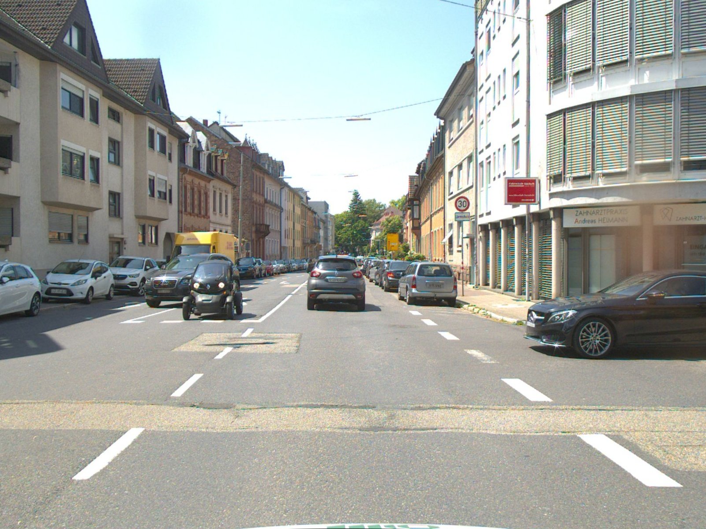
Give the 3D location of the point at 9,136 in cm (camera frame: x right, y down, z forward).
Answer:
(-1367, -485, 2817)

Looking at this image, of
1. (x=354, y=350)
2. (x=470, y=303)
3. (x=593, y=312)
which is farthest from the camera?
(x=470, y=303)

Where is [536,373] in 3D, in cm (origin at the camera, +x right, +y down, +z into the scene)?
(252, 143, 983)

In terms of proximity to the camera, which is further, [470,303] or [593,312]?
[470,303]

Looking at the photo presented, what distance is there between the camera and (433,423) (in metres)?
6.80

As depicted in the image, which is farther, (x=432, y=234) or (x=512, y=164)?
(x=432, y=234)

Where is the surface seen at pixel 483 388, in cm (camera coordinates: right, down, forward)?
(157, 142, 862)

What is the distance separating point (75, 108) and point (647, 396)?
30636 mm

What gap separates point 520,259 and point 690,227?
6071 mm

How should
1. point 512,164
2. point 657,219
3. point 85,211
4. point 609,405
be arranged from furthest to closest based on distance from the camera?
point 85,211 > point 512,164 > point 657,219 > point 609,405

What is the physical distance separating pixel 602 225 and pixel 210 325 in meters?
11.1

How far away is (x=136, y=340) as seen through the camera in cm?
1321

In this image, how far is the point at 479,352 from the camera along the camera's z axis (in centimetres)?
1210

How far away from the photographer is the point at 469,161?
36.4 meters

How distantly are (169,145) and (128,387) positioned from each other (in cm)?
4028

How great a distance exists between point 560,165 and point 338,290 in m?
7.16

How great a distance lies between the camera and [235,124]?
128 feet

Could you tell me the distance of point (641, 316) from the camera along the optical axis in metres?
11.7

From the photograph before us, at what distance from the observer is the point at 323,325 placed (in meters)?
16.3

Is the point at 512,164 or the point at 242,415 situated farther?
the point at 512,164

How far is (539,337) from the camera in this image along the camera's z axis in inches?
487

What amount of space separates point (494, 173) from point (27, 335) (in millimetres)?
20104

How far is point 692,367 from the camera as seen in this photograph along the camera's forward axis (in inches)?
420
